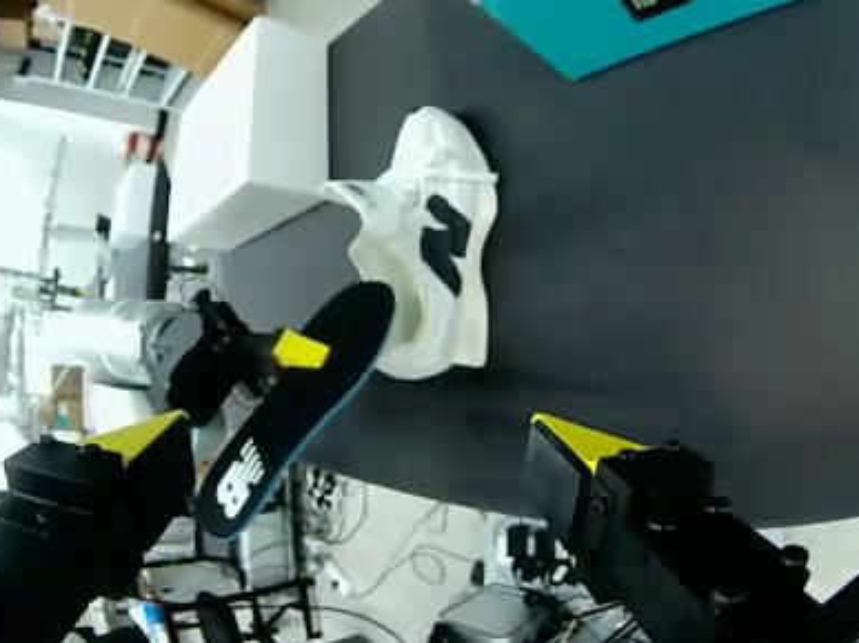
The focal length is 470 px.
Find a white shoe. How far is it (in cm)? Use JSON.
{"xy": [431, 209], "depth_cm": 44.6}
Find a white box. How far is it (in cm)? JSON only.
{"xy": [254, 143], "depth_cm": 63.5}
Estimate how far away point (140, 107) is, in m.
4.835
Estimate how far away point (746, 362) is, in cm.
25.6
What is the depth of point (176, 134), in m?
4.733
